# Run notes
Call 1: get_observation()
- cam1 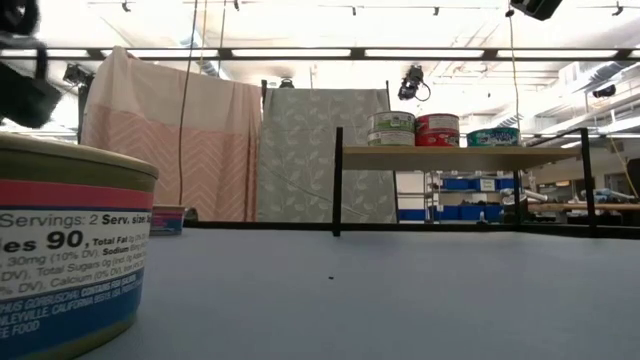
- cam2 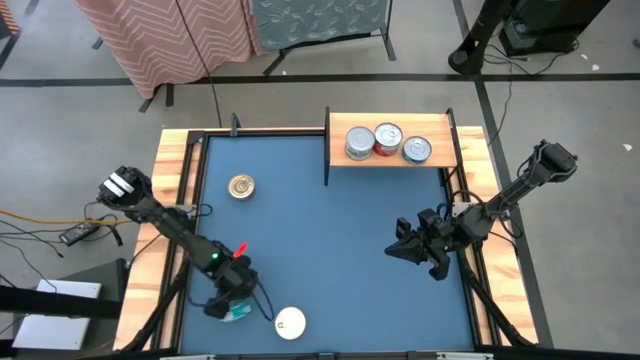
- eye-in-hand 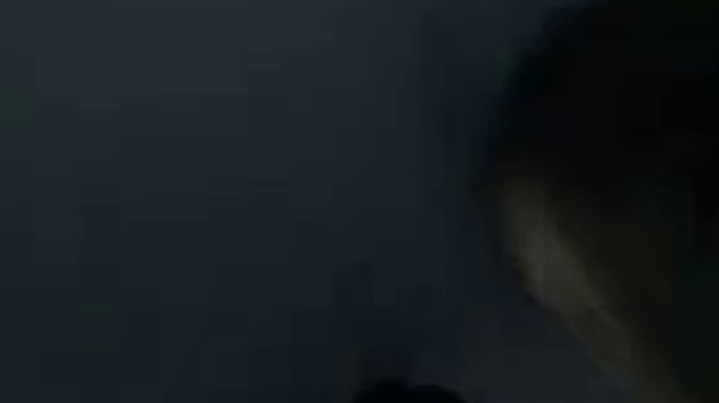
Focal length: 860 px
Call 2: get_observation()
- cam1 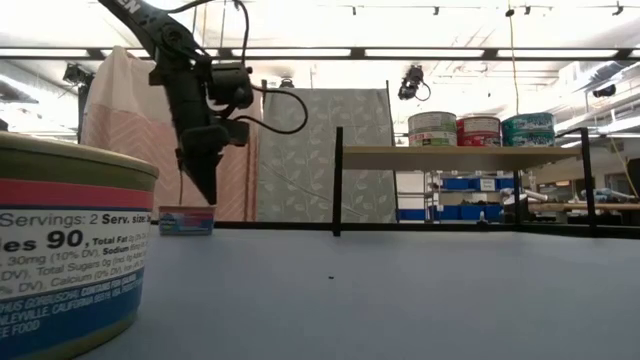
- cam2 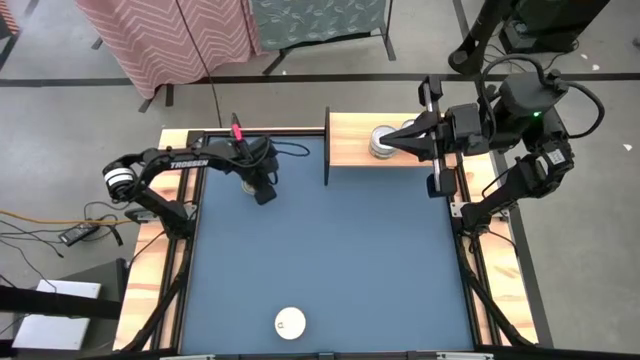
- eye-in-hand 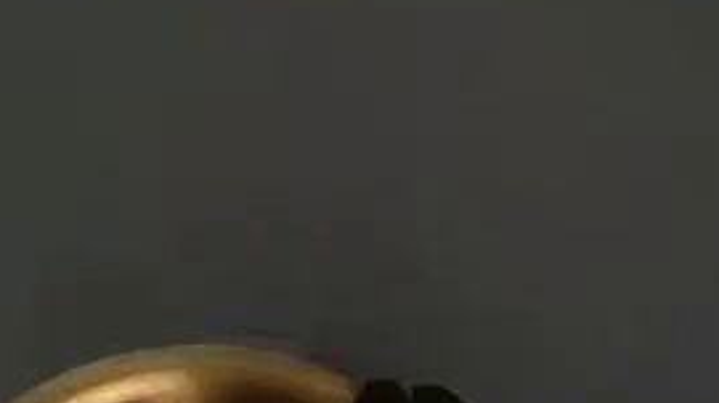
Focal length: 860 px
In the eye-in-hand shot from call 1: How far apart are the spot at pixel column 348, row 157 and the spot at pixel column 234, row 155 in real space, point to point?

I'd say 16 millimeters.

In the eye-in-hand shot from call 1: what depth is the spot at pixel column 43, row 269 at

Its depth is about 105 millimeters.

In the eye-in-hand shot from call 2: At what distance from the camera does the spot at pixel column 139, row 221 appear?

154 millimeters from the camera.

